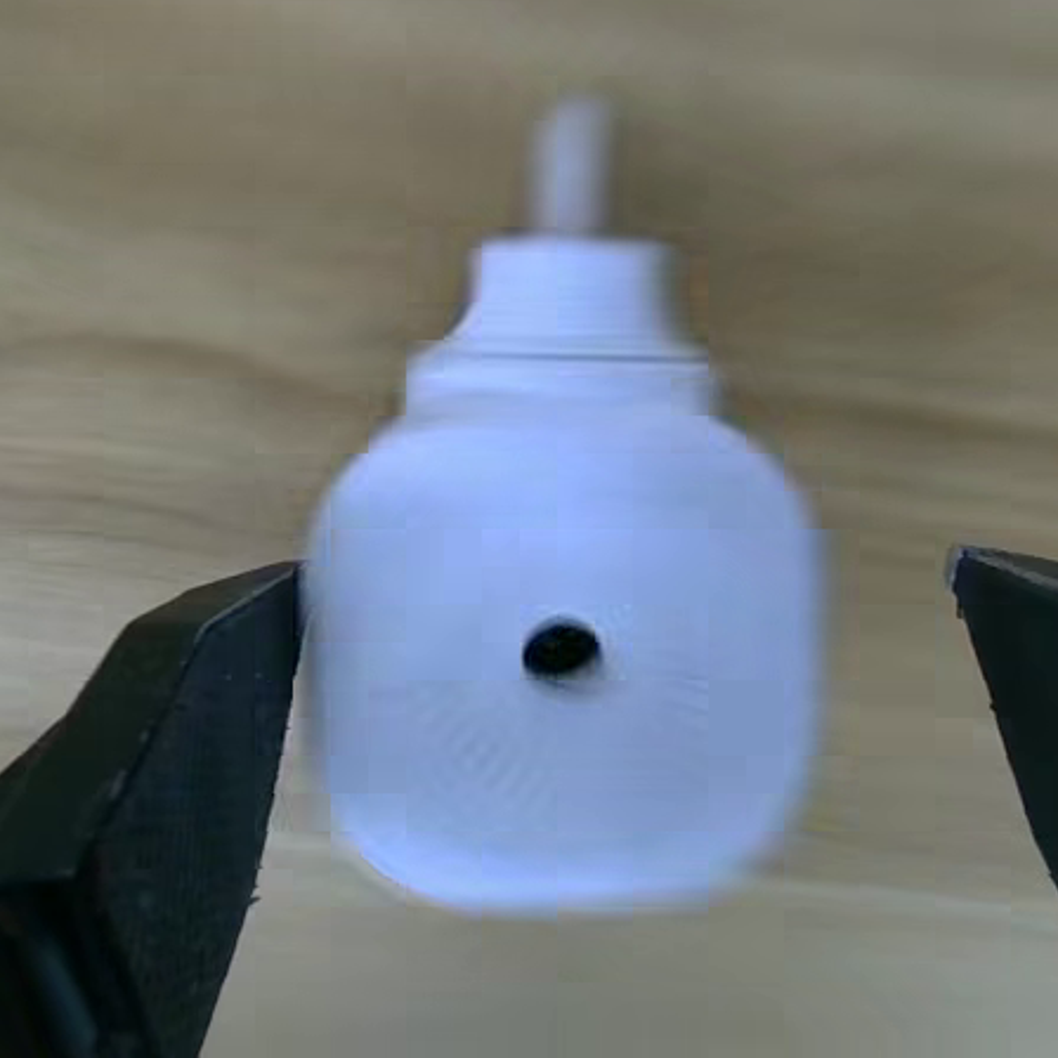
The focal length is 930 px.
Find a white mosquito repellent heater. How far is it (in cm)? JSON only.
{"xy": [565, 603], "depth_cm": 9.0}
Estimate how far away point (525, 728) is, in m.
0.090
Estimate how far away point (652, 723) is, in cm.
9.1
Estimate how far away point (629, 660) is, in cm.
9.0
